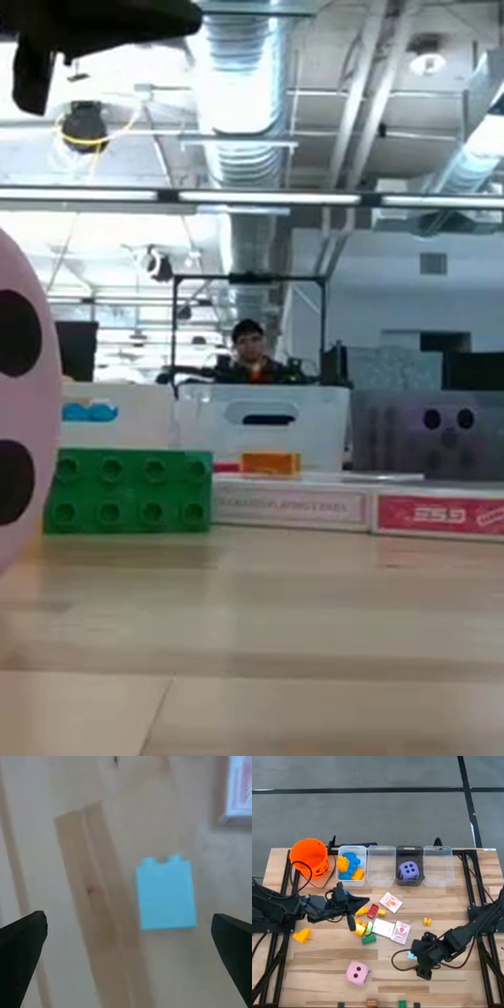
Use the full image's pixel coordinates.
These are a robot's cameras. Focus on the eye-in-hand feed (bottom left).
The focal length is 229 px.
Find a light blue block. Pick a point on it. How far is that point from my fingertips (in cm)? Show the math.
Where the fingertips would meet: at (130, 922), depth ≈ 10.9 cm
Light blue block: at (166, 893), depth ≈ 13.6 cm
Ahead = object depth − fingertip depth = 13.6 − 10.9 = 2.7 cm
Right of the fingertips ≈ 2.4 cm
Down from the fingertips ≈ -1.2 cm
Distance = √(ahead² + right² + down²) = √(2.7² + 2.4² + (-1.2)²) = 3.8 cm
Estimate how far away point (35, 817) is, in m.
0.172
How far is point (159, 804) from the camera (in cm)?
15.3
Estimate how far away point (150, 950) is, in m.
0.150
